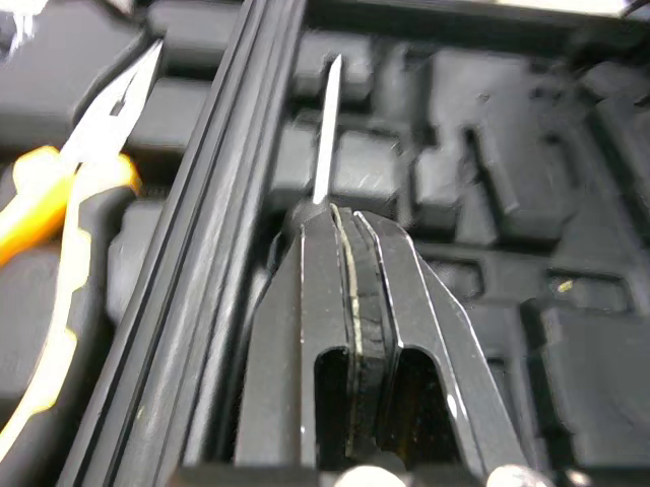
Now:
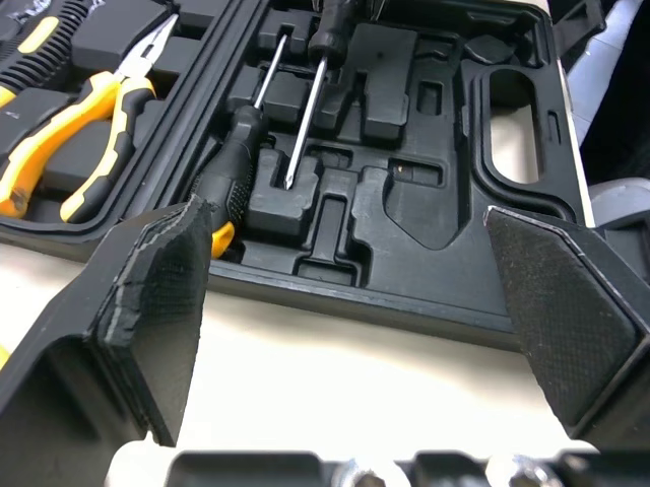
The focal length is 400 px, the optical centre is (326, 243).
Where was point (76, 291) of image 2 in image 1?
on the gripper
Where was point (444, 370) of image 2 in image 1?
out of view
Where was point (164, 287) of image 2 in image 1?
on the gripper
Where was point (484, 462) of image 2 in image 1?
on the gripper
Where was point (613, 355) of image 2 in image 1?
on the gripper
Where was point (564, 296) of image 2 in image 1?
on the gripper
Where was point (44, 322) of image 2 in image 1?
on the gripper
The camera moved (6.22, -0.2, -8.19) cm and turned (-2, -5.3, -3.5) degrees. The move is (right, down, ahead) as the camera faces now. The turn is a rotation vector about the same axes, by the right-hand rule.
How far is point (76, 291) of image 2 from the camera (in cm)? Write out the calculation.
Same point in image 1: it moves with the camera, so can't triangulate
Depth ≈ 5.8 cm
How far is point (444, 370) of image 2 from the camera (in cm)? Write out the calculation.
Same point in image 1: out of view, so can't triangulate
Depth ≈ 16.2 cm
